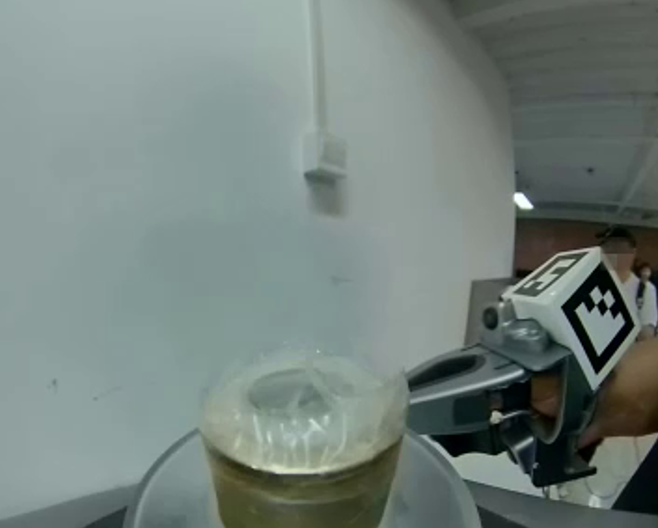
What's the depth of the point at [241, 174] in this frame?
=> ~49.1 cm
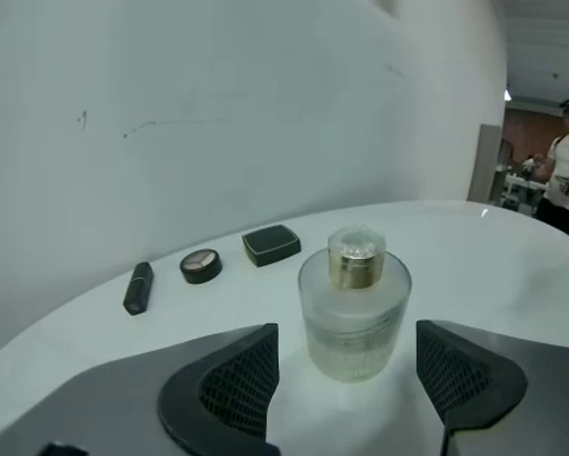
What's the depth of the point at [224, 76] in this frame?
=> ~25.5 cm
